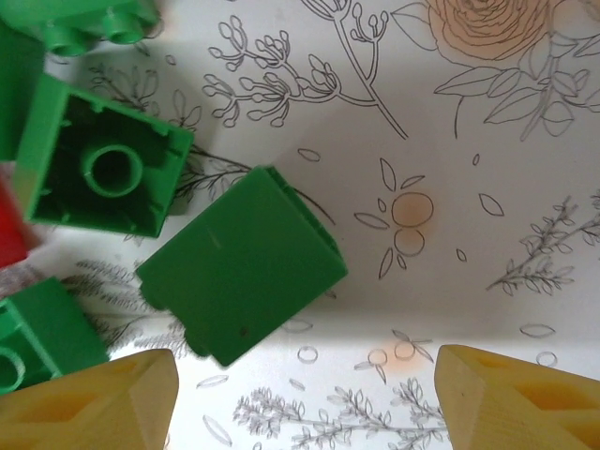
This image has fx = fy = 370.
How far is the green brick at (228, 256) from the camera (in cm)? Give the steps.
True size ≈ 3.1 cm
Opposite edges: (196, 217), (284, 322)
Size in the image = sqrt((284 - 196)^2 + (322 - 217)^2) = 137 px
Depth = focal length * true size / size in the image = 370 * 3.1 / 137 = 8.4 cm
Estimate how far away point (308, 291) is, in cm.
8.3
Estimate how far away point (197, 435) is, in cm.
12.4
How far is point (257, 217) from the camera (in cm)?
8.0
